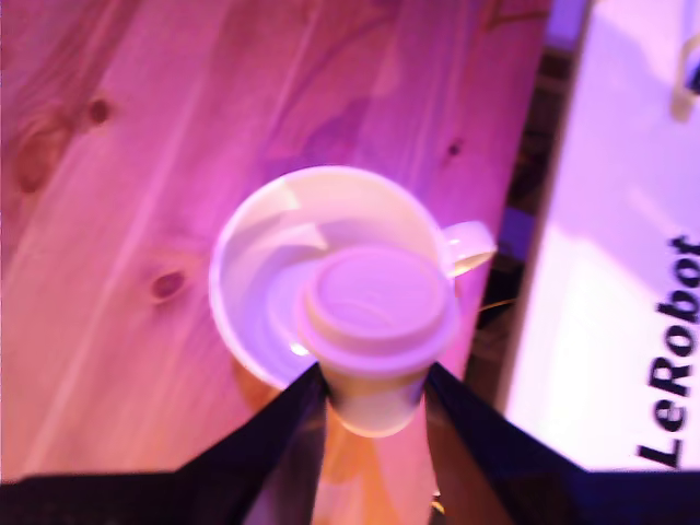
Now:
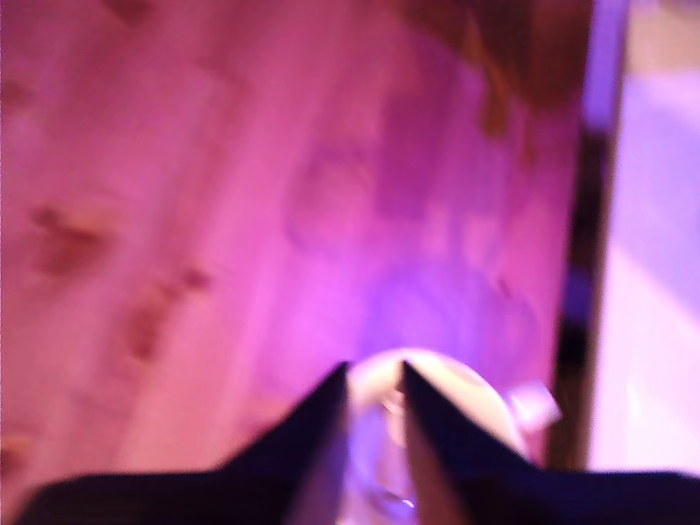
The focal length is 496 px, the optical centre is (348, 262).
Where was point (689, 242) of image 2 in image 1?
[648, 115]
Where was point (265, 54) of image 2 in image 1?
out of view
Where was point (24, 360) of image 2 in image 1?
out of view
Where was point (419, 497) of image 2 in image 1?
on the gripper
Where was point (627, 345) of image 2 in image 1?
[570, 216]
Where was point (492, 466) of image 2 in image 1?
on the gripper
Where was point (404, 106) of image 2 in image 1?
out of view
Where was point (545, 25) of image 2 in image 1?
out of view
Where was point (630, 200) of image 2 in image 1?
[592, 66]
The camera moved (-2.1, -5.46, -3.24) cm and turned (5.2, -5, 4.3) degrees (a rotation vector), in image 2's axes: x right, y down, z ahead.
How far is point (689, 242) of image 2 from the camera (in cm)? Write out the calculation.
Same point in image 1: (648, 115)
Lens distortion: small
Corrected for the turn = (648, 115) rotated by (-5.2, 5, -4.3) degrees = (691, 132)
Shift in y = 132 - 242 = -110 px
Pixels from centre = 132 - 262 = -130 px
Depth = (focal length * move down - pixels from centre * move ahead) / shift = (496 * (-5.46) - (-130) * (-3.24)) / (-110) = (-2708.16 - 421.2) / (-110) = -3129.36 / (-110) = 28.4 cm
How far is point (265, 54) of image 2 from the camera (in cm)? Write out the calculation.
Same point in image 1: out of view, so can't triangulate
Estimated depth ≈ 36.1 cm
